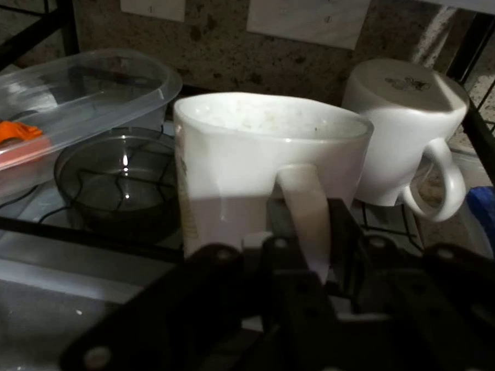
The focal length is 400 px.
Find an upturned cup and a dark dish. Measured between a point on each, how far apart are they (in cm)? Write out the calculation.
Upturned cup: pixel (397, 132), depth ≈ 31.5 cm
Dark dish: pixel (124, 198), depth ≈ 34.6 cm
Gap across the image ≈ 22.8 cm
Depth gap = 34.6 − 31.5 = 3.1 cm
Total distance = √(gap across the image² + depth gap²) = √(22.8² + 3.1²) = 23.0 cm
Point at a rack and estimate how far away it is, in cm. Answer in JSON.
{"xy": [40, 231], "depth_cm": 27.5}
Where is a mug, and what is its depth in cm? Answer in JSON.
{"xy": [228, 180], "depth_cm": 17.2}
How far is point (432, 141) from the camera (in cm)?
31.6
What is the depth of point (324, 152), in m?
0.17
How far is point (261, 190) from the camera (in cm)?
17.1
